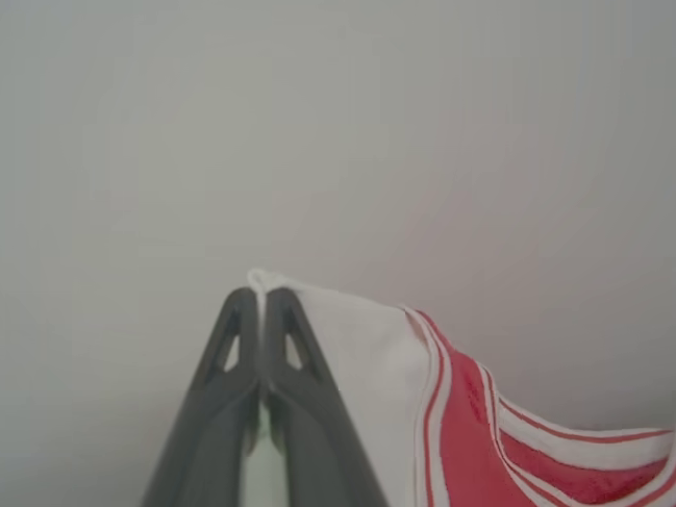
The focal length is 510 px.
Q: Please estimate how far the spot at x=339, y=251 lies from the pale blank wall at x=125, y=66. Report lengths in cm.
A: 15.5 centimeters
Q: What is the depth value of the spot at x=615, y=178 (cm)?
A: 33.1 centimeters
Q: What's the distance from my viewpoint to the pale blank wall at x=125, y=66 (cm)?
A: 24.3 centimeters
Q: In this photo, does the spot at x=546, y=350 lie less than 70 centimeters from the point the shot was taken from? Yes or no?
A: yes
Q: The spot at x=386, y=186 or the spot at x=281, y=21, which one's closer?
A: the spot at x=281, y=21
